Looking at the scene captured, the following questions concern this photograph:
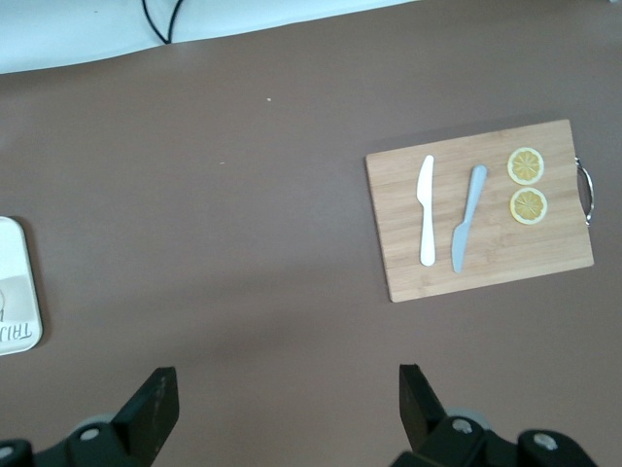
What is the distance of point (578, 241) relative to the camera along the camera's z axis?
1.945 feet

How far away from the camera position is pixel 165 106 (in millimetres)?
605

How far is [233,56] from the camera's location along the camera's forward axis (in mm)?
604

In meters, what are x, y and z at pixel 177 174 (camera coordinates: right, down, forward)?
(-0.219, -0.098, 0.606)

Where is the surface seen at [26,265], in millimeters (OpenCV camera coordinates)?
(-465, 49, 605)

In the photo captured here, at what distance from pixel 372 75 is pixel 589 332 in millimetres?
545

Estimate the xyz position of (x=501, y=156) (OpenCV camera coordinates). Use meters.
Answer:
(0.298, -0.125, 0.591)

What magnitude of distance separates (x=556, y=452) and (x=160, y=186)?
0.614 metres

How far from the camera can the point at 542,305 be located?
60.5 centimetres

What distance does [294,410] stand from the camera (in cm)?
60.8

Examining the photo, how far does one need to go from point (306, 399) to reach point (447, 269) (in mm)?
308

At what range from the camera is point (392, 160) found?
1.926 feet

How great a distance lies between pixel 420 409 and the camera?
117mm

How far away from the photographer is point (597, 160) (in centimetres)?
60.3

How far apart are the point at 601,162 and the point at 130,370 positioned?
2.738 feet

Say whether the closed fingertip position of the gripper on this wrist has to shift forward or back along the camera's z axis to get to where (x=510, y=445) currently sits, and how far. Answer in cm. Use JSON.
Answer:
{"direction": "back", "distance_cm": 6.1}

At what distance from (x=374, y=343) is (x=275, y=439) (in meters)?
0.224

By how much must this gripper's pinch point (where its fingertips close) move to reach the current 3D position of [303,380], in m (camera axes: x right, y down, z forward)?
(-0.005, 0.176, 0.444)

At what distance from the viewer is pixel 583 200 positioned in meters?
0.603

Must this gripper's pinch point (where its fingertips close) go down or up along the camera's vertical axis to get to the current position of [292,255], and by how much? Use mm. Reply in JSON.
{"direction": "up", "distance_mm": 27}

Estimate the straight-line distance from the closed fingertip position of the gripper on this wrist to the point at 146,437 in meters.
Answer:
0.061

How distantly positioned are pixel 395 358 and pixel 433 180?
0.955 ft
